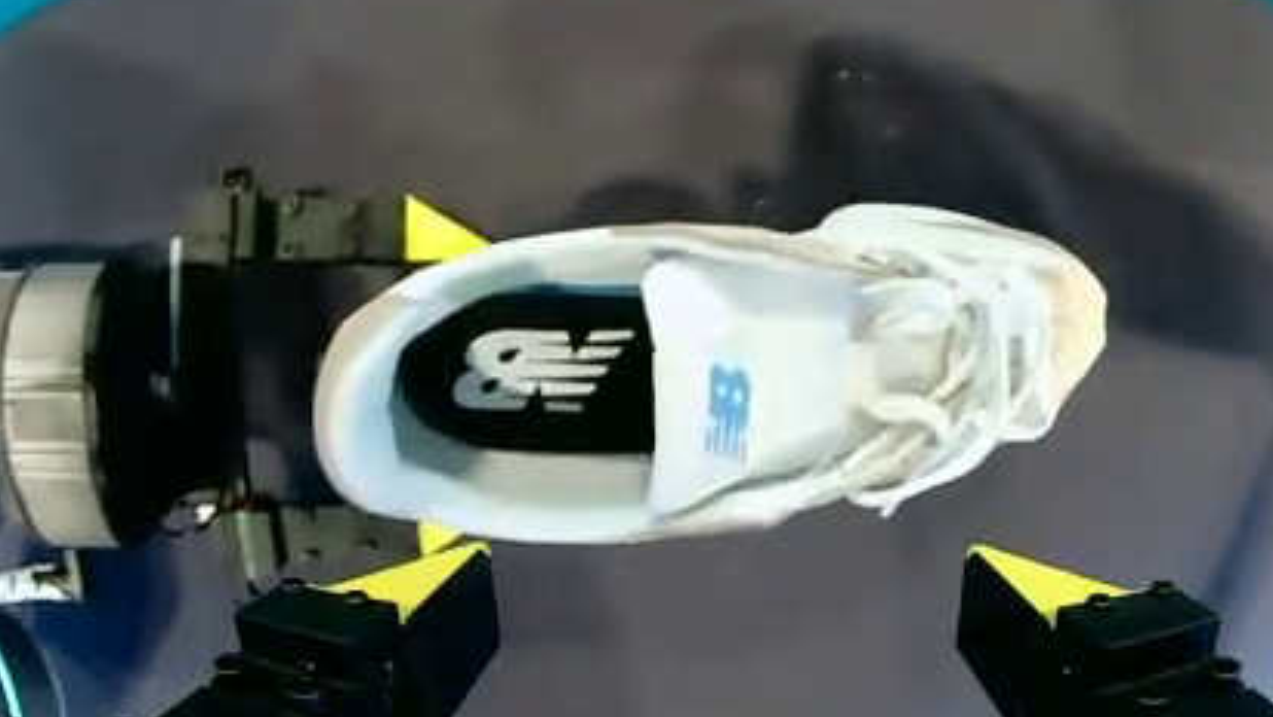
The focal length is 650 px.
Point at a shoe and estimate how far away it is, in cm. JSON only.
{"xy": [616, 381], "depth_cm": 21.7}
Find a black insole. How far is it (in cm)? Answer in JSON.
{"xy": [542, 366], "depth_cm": 20.9}
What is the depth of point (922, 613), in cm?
29.2
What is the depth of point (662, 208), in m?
0.251
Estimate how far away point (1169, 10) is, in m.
0.307
